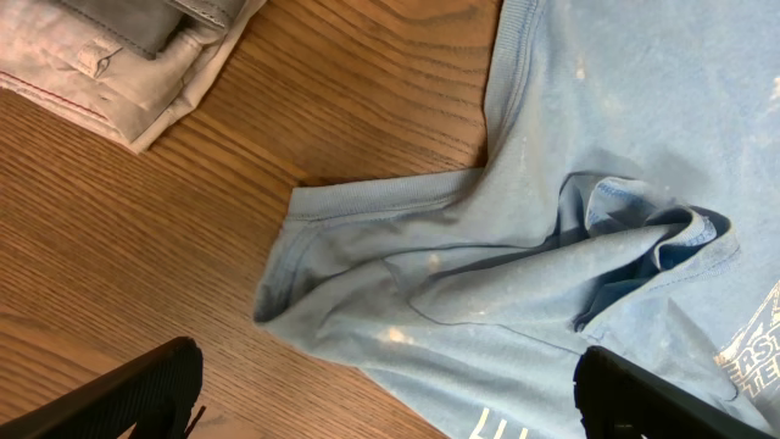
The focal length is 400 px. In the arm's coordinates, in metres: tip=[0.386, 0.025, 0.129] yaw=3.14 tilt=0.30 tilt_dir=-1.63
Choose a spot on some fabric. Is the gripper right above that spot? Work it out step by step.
Fabric: pixel (451, 278)
Where the gripper would land: (385, 244)
Offset right in the picture ≈ 0.037 m
Offset up in the picture ≈ -0.017 m
Picture right, in the arm's axes = (cos(yaw), sin(yaw)) = (cos(3.14), sin(3.14)) = (-1.000, 0.002)
Picture up, in the arm's axes = (-sin(yaw), cos(yaw)) = (-0.002, -1.000)
Move = offset right × picture right + offset up × picture up = 0.037 × (-1.000, 0.002) + (-0.017) × (-0.002, -1.000) = (-0.037, 0.017) m
New position = tip + move = (0.386, 0.025) + (-0.037, 0.017) = (0.349, 0.042) m
Distance to move = √((-0.037)² + 0.017²) = 0.041 m
Lined up (within 0.02 m)? 0.041 ≥ 0.02, so no
